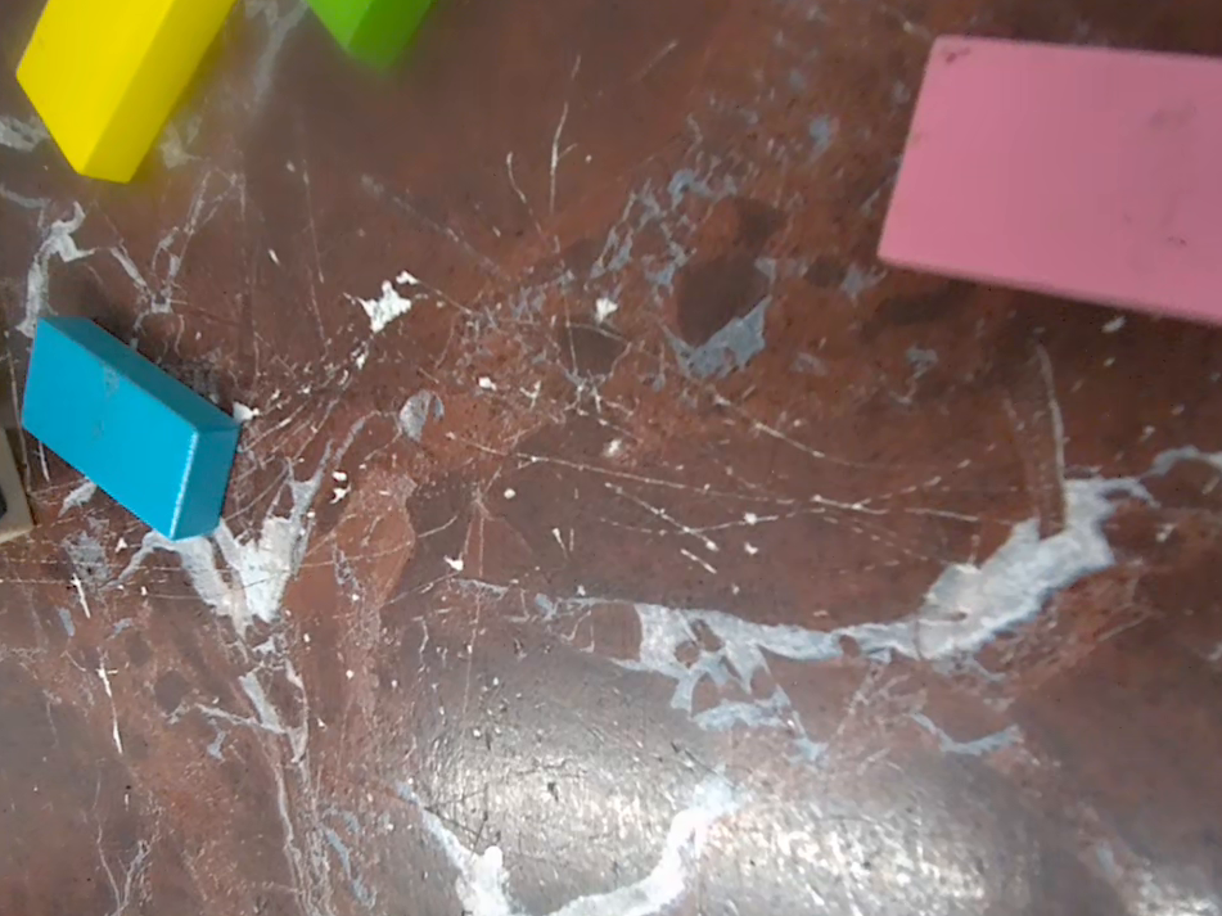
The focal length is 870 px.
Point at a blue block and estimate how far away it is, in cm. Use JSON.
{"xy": [115, 416], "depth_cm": 21.4}
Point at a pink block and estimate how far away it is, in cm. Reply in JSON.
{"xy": [1194, 186], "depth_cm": 11.3}
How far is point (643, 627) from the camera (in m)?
0.177
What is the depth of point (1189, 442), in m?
0.131
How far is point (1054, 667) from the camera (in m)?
0.145
